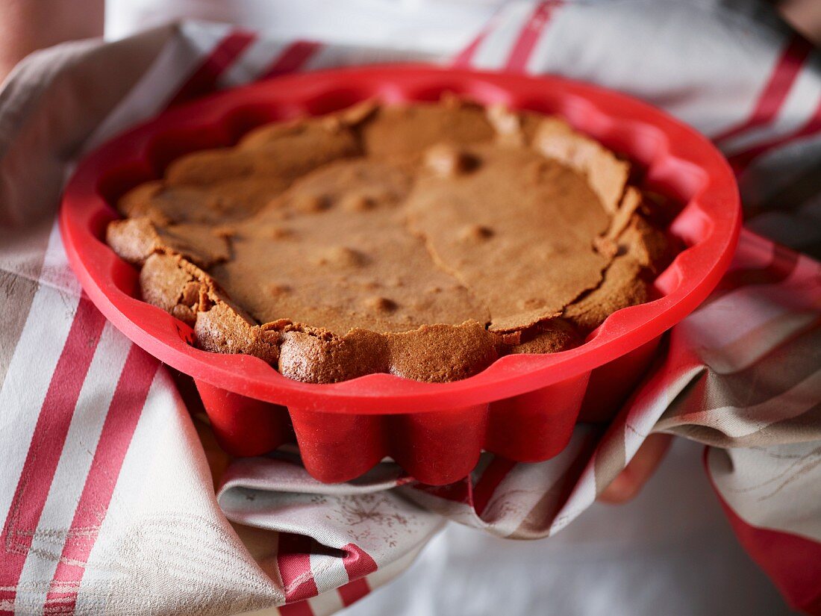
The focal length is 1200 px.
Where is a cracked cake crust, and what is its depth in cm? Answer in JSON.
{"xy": [394, 240], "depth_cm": 51.0}
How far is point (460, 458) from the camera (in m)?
0.45
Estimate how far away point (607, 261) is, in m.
0.49
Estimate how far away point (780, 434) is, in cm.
45.5
